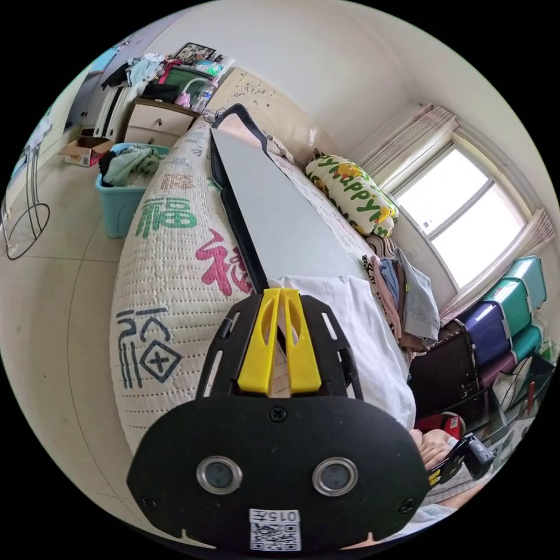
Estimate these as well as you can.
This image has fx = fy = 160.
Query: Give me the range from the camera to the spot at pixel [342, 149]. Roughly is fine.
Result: 171 cm
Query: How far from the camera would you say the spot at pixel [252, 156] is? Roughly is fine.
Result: 67 cm
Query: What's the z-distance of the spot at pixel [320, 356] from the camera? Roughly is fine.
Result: 7 cm
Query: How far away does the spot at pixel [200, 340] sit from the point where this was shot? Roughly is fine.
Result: 14 cm
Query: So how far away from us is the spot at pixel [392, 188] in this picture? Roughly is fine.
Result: 163 cm
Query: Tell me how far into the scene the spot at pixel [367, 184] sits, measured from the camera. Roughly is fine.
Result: 127 cm
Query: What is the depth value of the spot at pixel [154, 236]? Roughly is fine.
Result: 17 cm
